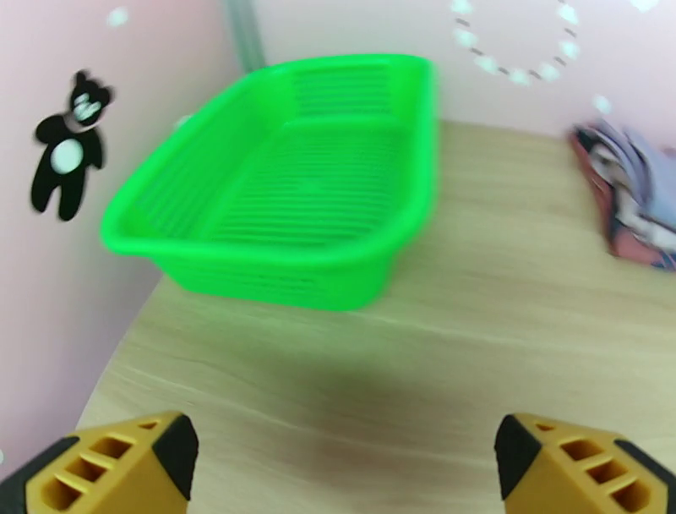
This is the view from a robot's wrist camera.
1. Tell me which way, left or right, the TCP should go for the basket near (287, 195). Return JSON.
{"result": "left"}
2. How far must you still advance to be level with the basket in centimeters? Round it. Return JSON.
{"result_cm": 30}
